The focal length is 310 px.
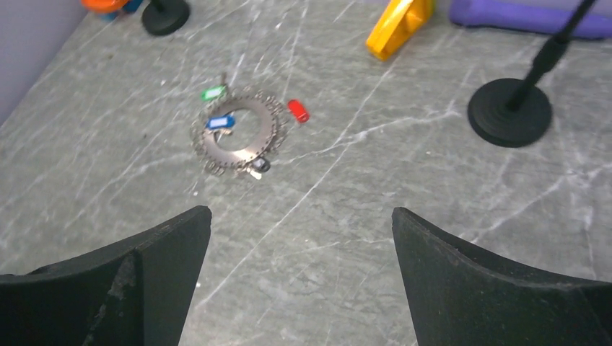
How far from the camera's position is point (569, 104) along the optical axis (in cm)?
44.8

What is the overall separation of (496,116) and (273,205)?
0.350 m

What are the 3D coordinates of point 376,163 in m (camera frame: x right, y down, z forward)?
(0.097, -0.011, 0.471)

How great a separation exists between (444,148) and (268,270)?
31.1 centimetres

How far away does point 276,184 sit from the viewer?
0.490 metres

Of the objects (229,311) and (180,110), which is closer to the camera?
(229,311)

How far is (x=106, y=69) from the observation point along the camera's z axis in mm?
665

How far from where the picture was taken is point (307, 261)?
0.438 meters

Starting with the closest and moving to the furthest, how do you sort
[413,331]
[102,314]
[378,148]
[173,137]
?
1. [102,314]
2. [413,331]
3. [378,148]
4. [173,137]

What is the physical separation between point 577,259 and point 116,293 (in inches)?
19.10

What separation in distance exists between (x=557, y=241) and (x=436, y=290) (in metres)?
0.403

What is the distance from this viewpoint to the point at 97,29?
2.364 feet

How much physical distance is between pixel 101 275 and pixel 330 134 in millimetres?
447

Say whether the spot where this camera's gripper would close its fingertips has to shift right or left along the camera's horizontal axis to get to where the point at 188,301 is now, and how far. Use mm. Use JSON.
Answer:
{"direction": "left", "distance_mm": 42}

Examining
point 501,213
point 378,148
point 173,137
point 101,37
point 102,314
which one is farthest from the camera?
point 101,37

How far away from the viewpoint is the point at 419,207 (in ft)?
1.428

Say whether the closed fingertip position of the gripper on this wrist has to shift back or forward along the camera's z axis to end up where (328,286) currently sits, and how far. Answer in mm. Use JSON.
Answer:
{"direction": "forward", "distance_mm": 271}

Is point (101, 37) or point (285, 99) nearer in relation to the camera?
point (285, 99)

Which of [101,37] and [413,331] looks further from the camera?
[101,37]

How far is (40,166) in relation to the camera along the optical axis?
0.600 m

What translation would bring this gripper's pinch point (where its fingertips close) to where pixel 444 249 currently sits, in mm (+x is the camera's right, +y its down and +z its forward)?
(44, 4, -60)

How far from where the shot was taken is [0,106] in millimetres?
683

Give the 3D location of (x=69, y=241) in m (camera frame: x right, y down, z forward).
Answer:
(-0.411, 0.119, 0.525)

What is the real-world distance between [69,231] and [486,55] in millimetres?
758

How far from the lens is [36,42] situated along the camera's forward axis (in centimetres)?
71.3

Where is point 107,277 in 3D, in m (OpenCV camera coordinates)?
(-0.049, 0.025, 0.074)

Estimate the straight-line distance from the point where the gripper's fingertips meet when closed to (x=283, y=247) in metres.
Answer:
0.318
